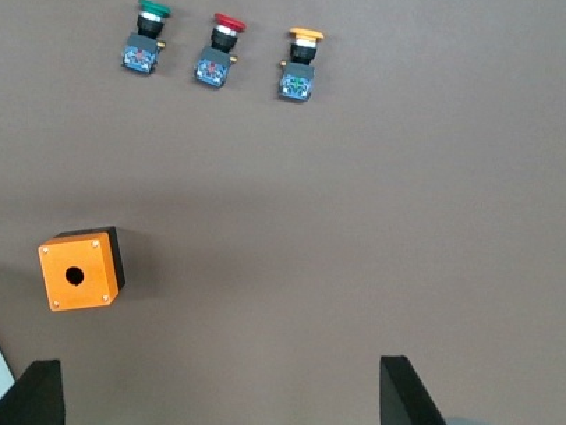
Relative to the camera, point [117, 10] sits at a depth of 59.8 centimetres.
As the crow flies, point [117, 10] to point [402, 364] is 57.4 centimetres.
The distance from the camera to point [74, 88] comes out to 61.6 centimetres.
Measured in 3D, the distance from point [67, 204] to point [74, 88] is 14.0 centimetres.
Point [24, 194] and point [13, 215] are 3.0 centimetres apart.
In camera coordinates, point [13, 215] has a depth of 64.7 centimetres.
